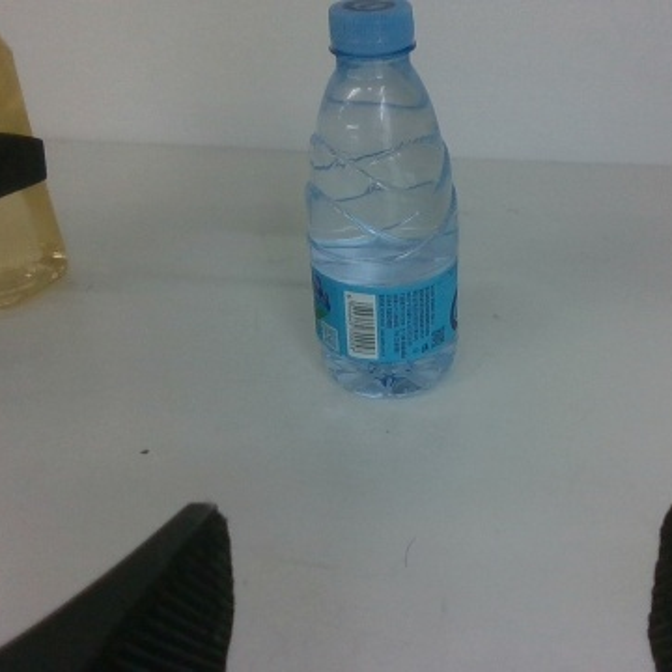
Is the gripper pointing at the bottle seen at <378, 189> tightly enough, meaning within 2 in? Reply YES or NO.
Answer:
YES
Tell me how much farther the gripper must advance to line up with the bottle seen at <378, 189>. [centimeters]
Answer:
23.1
